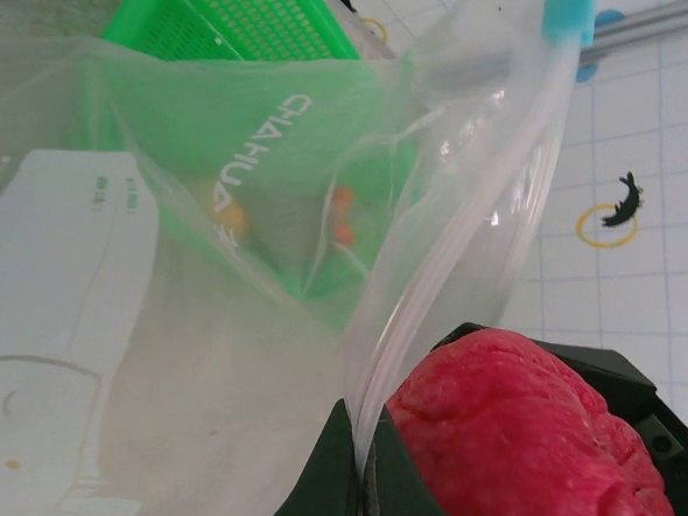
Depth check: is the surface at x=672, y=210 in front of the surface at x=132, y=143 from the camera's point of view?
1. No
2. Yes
1

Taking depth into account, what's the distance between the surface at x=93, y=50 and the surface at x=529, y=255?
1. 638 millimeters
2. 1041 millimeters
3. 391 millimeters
1

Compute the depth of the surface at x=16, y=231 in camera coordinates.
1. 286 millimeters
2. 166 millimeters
1

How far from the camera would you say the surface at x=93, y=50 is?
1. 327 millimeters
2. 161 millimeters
1

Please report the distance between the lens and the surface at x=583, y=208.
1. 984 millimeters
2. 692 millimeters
2

